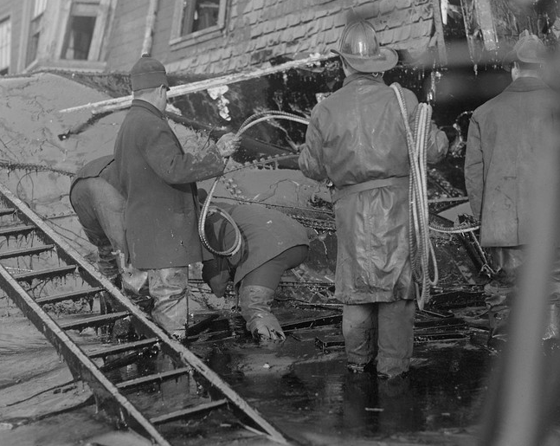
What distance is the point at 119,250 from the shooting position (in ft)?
20.5

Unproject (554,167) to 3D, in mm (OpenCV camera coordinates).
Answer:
(784, -158, 2171)

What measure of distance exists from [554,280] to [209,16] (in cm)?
954

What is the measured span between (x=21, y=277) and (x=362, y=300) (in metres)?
2.34

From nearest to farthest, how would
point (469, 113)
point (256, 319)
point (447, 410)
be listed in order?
point (447, 410), point (256, 319), point (469, 113)

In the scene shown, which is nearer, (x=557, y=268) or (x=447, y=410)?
(x=447, y=410)

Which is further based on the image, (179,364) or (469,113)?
(469,113)

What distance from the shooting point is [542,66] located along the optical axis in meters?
5.53

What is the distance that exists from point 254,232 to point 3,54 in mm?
16535

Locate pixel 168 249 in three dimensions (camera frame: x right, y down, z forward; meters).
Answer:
(-0.83, 0.20, 5.61)

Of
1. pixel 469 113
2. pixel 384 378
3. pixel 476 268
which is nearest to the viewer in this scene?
pixel 384 378

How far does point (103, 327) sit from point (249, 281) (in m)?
1.37

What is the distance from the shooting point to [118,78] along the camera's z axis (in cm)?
1060

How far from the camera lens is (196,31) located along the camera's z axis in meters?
13.3

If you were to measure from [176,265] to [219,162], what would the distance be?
830 mm

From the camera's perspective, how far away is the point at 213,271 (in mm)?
6211

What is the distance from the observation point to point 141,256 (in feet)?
18.4

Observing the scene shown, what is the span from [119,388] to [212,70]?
9.02 meters

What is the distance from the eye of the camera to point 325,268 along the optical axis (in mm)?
7977

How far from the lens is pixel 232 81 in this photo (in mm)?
9662

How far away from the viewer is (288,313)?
23.4 ft

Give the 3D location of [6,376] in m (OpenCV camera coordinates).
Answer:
(-1.83, 1.03, 5.10)

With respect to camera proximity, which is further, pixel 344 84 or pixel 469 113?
pixel 469 113
